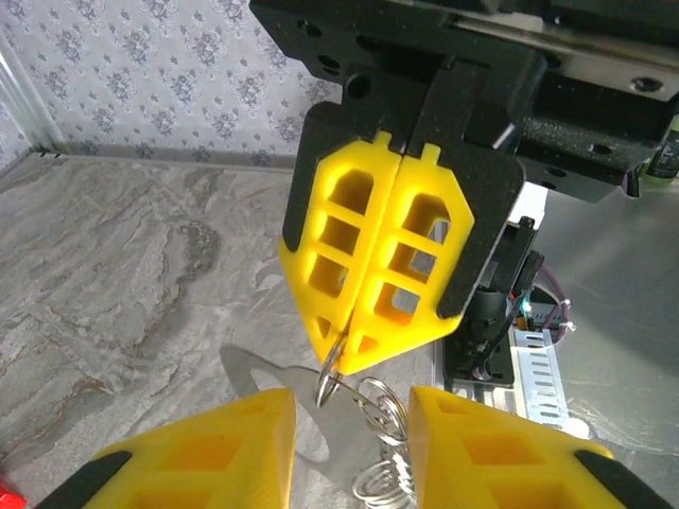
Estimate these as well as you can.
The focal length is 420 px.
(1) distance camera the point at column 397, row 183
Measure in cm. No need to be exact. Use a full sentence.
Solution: The point at column 397, row 183 is at a depth of 9 cm.
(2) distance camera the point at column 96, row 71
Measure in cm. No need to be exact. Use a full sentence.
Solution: The camera is separated from the point at column 96, row 71 by 69 cm.
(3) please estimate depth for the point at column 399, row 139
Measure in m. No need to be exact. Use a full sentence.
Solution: The camera sees the point at column 399, row 139 at a depth of 0.09 m.
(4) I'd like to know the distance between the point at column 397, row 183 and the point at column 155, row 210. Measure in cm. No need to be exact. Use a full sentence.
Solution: The distance of the point at column 397, row 183 from the point at column 155, row 210 is about 61 cm.
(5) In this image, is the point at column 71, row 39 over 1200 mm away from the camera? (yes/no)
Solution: No.
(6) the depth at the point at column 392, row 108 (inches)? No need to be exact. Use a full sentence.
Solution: The camera is separated from the point at column 392, row 108 by 4 in.
